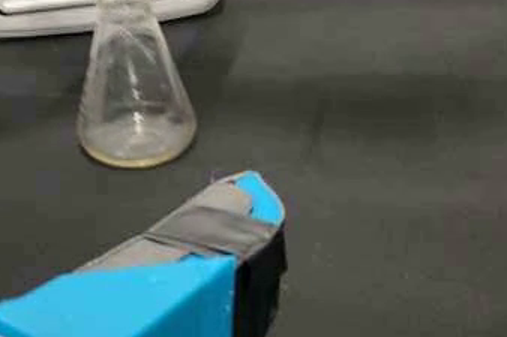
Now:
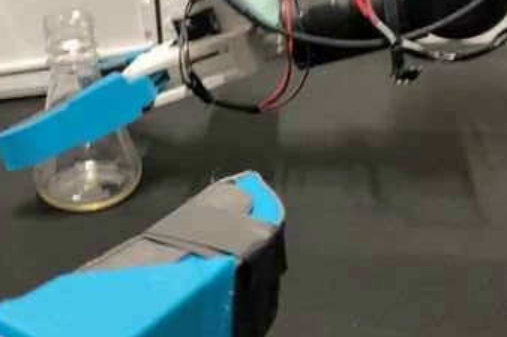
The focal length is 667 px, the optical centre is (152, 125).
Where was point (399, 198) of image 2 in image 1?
[455, 147]
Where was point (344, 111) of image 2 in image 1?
[392, 56]
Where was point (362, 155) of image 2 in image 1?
[413, 101]
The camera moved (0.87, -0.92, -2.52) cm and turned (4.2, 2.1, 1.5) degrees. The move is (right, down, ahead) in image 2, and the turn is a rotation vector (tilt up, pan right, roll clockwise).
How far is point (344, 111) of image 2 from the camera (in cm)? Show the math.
Match in image 1: (392, 56)
Lens distortion: small
With the camera's turn undone = (392, 56) rotated by (-4.2, -2.1, -1.5) degrees = (362, 100)
Disparity in x = 362 - 344 = 18 px
Pixels from centre = 362 - 152 = 210 px
Depth = (focal length * move right - pixels from centre * move ahead) / disparity = (667 * 0.87 - 210 * (-2.52)) / 18 = (580.29 - (-529.2)) / 18 = 1109.49 / 18 = 61.6 cm
